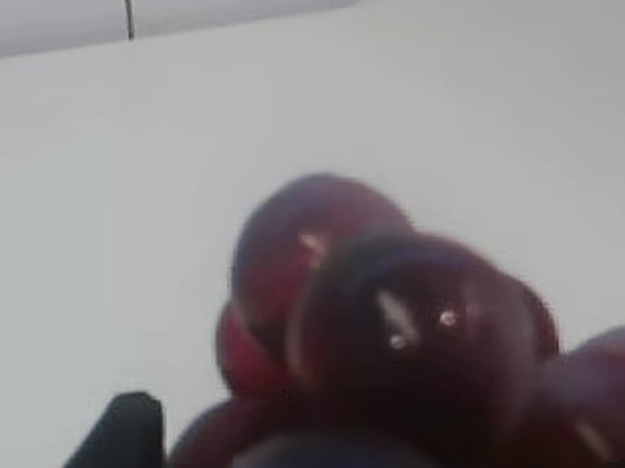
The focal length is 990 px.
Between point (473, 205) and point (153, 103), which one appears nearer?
point (473, 205)

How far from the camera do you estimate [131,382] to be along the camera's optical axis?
40.3 cm

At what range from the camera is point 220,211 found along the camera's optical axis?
1.741 feet

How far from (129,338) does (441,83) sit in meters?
0.352

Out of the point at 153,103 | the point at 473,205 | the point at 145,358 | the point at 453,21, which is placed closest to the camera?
the point at 145,358

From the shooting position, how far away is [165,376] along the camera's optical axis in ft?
1.336

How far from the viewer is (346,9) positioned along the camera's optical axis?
85.0cm

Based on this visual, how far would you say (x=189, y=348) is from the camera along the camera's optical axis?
42.4cm

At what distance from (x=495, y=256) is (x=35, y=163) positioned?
274 millimetres

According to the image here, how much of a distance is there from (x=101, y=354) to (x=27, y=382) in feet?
0.112

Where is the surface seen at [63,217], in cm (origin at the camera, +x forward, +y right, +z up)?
(52.3, -13.4, 0.9)

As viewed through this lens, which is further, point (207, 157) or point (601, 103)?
point (601, 103)

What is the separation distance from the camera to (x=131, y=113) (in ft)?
2.128

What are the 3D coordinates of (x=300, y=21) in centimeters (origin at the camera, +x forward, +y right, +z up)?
(82.3, -1.0, 17.8)

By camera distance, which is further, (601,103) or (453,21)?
(453,21)

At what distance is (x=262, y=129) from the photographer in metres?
0.628

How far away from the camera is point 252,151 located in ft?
1.964

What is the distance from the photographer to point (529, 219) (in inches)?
20.85

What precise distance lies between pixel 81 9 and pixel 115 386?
0.457 m

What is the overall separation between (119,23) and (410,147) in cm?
30.9

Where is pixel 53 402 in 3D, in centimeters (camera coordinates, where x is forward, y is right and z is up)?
(39.2, -10.4, -6.8)

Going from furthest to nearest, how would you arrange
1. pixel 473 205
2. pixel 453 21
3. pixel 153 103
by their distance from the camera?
1. pixel 453 21
2. pixel 153 103
3. pixel 473 205

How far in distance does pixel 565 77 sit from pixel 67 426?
468mm
